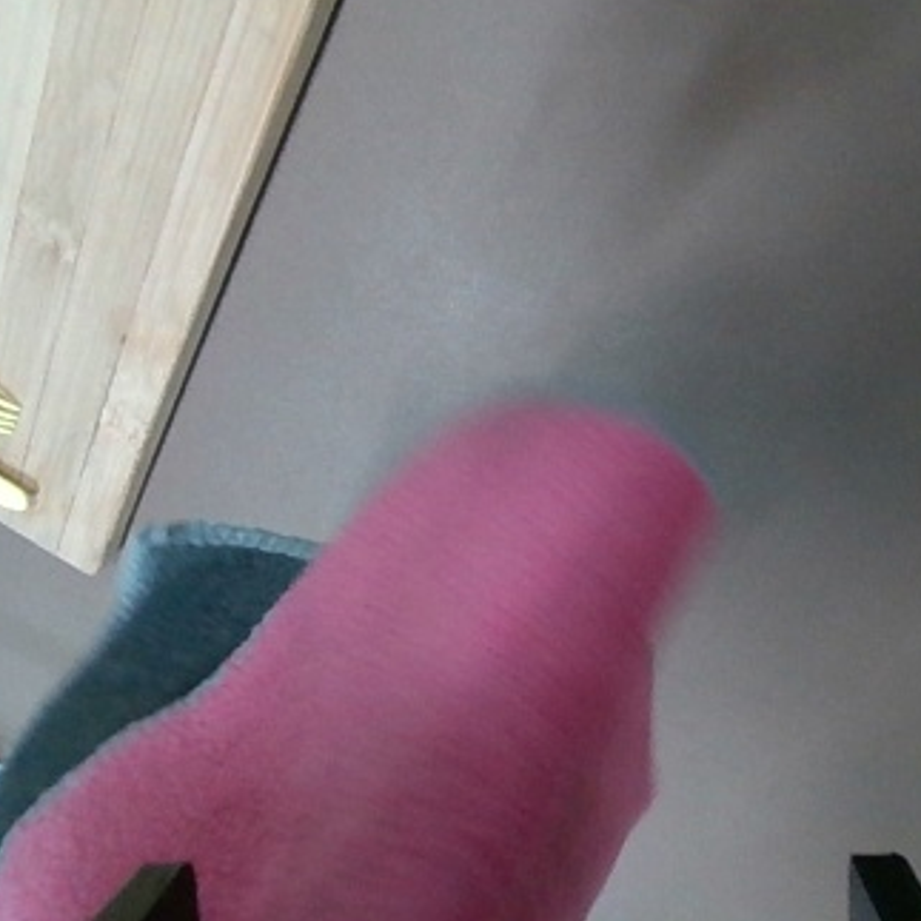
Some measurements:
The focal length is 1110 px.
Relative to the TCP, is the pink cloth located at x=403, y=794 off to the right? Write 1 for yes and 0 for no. 0
